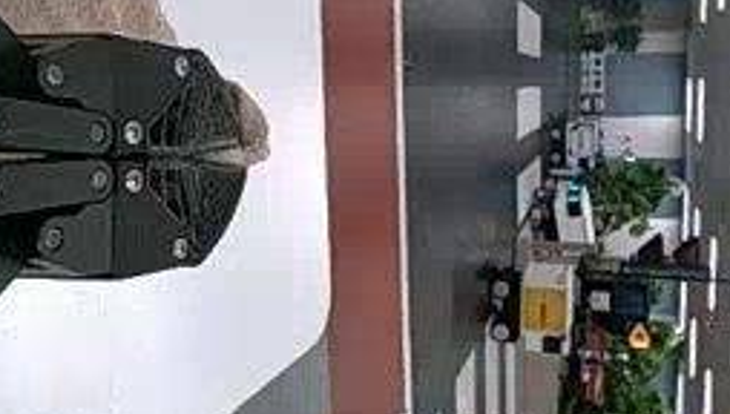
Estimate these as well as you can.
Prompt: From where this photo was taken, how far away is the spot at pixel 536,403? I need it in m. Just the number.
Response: 7.50

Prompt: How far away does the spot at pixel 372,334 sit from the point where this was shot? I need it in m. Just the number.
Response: 3.08

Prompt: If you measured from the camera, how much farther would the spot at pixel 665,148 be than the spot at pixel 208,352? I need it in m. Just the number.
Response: 12.43

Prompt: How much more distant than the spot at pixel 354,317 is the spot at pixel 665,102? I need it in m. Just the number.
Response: 9.73

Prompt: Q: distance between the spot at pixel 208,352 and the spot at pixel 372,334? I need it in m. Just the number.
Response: 2.68

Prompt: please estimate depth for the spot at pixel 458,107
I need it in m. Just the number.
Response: 4.17

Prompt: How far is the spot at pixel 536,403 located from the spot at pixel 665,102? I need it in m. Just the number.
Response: 8.21

